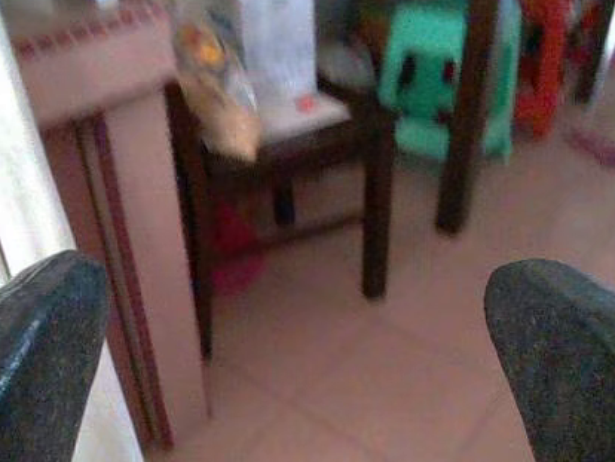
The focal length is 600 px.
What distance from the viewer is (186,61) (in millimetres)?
847

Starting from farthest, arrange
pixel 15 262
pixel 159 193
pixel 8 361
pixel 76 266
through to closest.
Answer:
pixel 159 193
pixel 15 262
pixel 76 266
pixel 8 361

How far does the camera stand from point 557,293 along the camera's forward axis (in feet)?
0.279

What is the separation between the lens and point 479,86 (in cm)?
116.9

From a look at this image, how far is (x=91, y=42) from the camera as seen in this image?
0.530 metres

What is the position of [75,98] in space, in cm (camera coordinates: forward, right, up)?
(53.1, -21.1, 12.0)

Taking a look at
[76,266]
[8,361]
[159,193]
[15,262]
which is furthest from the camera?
[159,193]

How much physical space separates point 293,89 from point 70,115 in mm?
552

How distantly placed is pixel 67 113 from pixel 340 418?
0.650 metres

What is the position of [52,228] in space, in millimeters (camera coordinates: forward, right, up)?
(498, -219, 3)

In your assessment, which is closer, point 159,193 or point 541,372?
point 541,372

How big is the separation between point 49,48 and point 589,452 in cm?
52.5

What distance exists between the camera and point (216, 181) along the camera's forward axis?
2.843 ft

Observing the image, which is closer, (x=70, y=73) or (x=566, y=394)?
(x=566, y=394)

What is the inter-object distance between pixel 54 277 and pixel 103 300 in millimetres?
17

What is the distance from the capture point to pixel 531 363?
90mm

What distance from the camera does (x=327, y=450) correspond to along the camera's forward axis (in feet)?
2.998

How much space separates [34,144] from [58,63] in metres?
0.087

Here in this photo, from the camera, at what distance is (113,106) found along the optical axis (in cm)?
59.7

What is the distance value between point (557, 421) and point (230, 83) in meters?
0.832

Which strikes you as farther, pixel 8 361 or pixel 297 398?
pixel 297 398

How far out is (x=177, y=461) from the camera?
0.899 m

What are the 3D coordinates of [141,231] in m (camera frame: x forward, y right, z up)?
(0.702, -0.198, 0.000)
